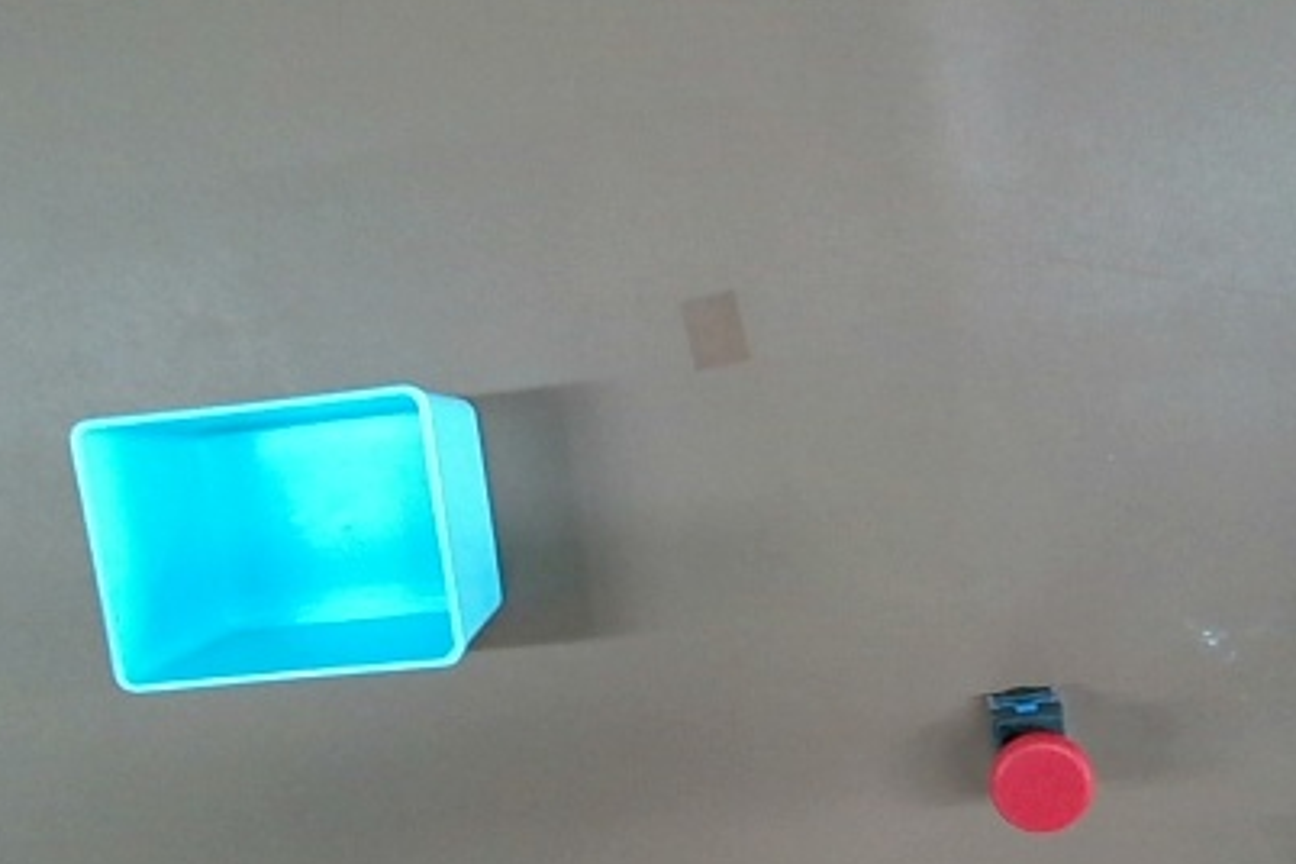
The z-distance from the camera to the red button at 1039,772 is 46.4 centimetres.
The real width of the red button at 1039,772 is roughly 3.8 centimetres.
